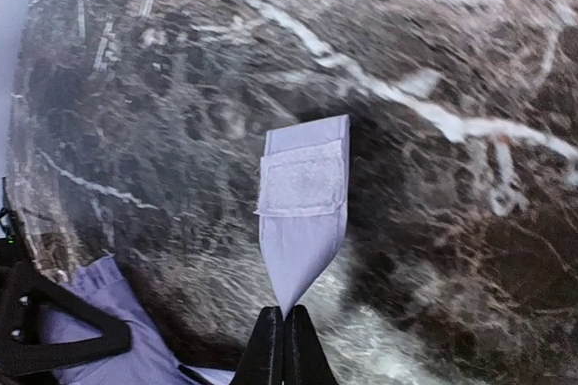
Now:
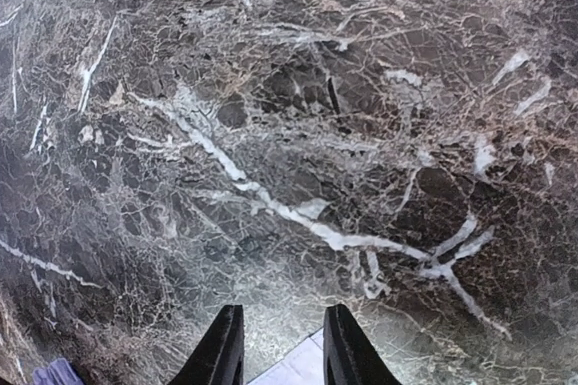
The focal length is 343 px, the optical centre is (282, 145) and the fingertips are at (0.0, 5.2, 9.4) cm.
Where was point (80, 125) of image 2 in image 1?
[142, 30]
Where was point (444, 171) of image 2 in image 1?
out of view
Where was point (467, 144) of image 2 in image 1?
out of view
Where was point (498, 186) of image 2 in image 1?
out of view
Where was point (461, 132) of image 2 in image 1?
out of view
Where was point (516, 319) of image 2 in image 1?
out of view
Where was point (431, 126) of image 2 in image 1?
out of view
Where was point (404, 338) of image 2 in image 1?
[540, 279]
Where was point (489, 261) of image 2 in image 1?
out of view
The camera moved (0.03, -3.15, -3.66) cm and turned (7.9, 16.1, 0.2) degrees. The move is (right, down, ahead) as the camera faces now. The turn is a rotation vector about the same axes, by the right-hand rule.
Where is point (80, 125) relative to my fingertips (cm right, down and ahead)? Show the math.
Match in image 1: (142, 30)
Lens distortion: too large to triangulate
Depth ≈ 20.4 cm
Right of the camera ≈ -13.7 cm
Down from the camera ≈ -1.4 cm
From the fingertips = (right, down, depth) - fingertips = (-13.7, -1.4, 20.4) - (0.0, 5.2, 9.4) = (-13.7, -6.6, 11.0) cm
Between the fingers? no
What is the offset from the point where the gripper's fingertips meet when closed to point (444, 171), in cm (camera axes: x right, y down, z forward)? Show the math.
Match in image 1: out of view, so can't triangulate
Depth ≈ 12.7 cm
Right of the camera ≈ 6.5 cm
Down from the camera ≈ 1.0 cm
From the fingertips = (right, down, depth) - fingertips = (6.5, 1.0, 12.7) - (0.0, 5.2, 9.4) = (6.5, -4.2, 3.3) cm
Between the fingers? no
